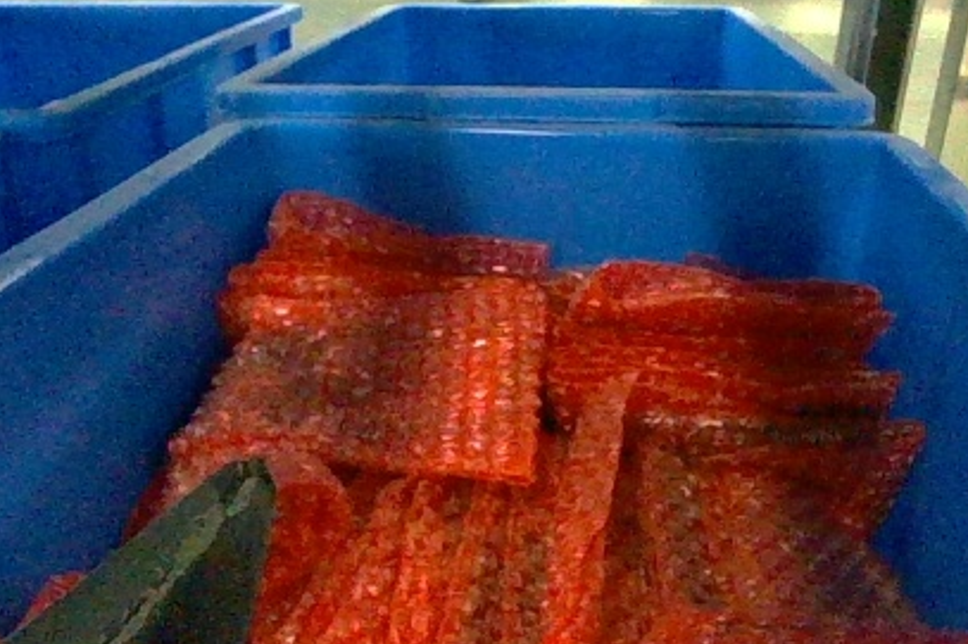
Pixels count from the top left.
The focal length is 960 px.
Tell me whether the smooth-walled blue bin seen at 3,398 is left or right of the end effector. left
Question for the scene: gripper goes 200 mm ahead in its facing direction — is the smooth-walled blue bin seen at 3,398 still beyond it? Yes or no? no
